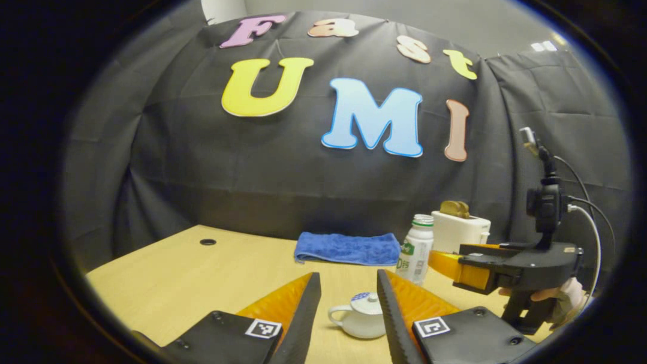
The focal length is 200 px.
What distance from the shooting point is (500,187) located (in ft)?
2.15

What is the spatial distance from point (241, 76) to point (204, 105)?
0.655 feet

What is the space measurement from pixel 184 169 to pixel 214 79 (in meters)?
0.44

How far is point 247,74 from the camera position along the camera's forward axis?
0.63m

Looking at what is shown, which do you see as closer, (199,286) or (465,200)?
(199,286)

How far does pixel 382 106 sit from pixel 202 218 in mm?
864

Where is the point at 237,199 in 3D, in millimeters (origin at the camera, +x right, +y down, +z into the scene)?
(-311, 67, 642)

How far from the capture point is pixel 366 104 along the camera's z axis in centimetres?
66.8

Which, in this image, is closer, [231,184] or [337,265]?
[337,265]

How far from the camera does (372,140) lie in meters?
0.66

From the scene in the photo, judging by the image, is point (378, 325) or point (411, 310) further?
point (378, 325)

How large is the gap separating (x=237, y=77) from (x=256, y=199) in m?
0.57

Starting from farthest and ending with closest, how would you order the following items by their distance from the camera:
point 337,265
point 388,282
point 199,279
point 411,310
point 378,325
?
point 337,265
point 199,279
point 378,325
point 388,282
point 411,310

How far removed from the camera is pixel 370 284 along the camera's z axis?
1.265ft

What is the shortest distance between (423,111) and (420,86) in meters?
0.15

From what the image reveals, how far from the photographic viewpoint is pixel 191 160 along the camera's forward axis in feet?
1.99

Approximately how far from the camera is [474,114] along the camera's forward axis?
0.68 meters

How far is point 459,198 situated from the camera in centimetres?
66.6

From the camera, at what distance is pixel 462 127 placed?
2.211 ft

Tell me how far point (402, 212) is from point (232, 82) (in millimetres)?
890

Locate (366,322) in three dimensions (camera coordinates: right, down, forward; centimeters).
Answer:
(5.2, 21.9, 19.3)

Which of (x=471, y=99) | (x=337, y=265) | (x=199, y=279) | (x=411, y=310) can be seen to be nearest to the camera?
(x=411, y=310)

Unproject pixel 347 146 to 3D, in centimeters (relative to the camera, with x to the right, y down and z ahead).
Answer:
(8.2, -14.4, 65.7)
